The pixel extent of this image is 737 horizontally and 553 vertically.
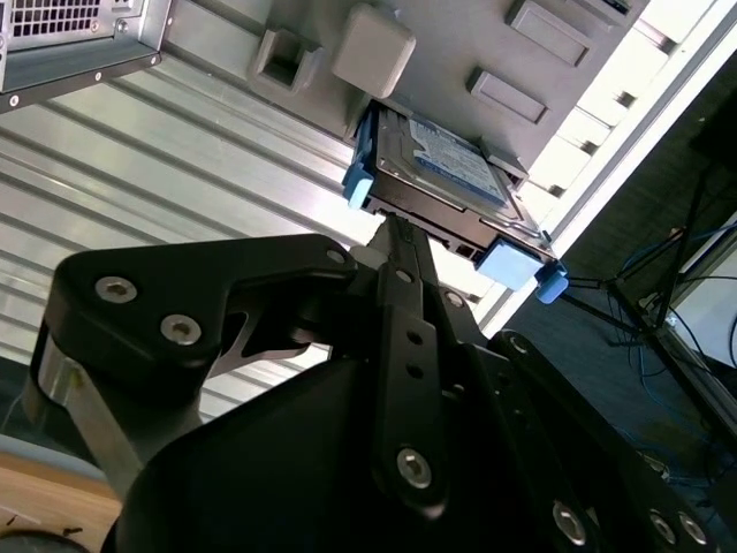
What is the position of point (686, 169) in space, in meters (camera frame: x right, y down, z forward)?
(0.839, -0.273, 1.183)

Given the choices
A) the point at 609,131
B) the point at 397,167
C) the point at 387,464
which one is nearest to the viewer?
the point at 387,464

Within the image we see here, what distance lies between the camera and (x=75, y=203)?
0.38 metres

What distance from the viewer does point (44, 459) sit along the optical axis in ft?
2.63

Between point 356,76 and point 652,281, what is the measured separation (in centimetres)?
143.8

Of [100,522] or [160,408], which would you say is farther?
[100,522]

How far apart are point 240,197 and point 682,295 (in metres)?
1.29

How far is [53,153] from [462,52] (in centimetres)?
32.6

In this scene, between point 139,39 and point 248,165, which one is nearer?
point 139,39

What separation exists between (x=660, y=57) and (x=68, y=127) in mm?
438

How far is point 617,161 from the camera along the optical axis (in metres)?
0.35

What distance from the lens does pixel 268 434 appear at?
0.07 metres

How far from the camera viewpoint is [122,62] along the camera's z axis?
0.27 m

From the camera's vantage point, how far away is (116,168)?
36.7cm

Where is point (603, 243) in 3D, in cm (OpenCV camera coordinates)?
(68.4, -8.7, 130.8)

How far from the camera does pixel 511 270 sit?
222 mm

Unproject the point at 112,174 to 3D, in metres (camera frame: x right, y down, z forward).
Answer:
(-0.208, -0.081, 0.370)

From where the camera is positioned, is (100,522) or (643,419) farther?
(643,419)

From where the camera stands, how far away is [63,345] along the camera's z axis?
7.3 centimetres

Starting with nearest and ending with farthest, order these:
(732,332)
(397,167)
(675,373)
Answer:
(397,167) < (675,373) < (732,332)

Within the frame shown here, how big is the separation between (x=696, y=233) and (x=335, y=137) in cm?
110.9

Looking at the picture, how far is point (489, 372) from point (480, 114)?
0.903 ft

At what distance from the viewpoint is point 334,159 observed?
0.36 m
